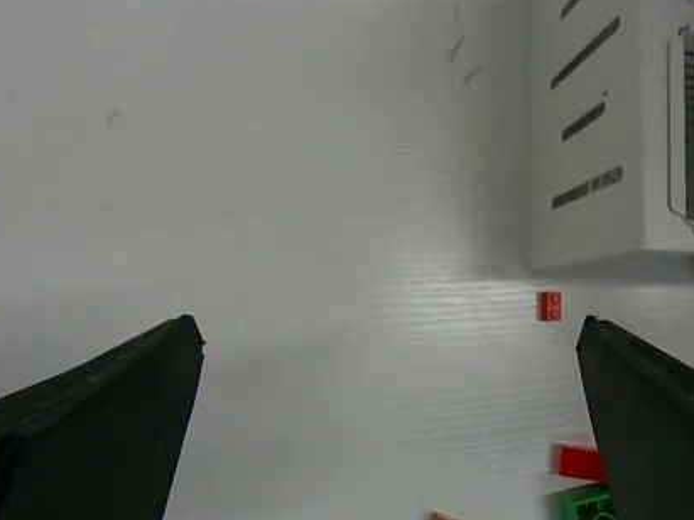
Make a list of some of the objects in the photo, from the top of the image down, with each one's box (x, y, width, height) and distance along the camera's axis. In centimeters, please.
1. red lego brick: [539, 292, 23, 30], 36.1 cm
2. red lego brick: [557, 444, 51, 39], 35.2 cm

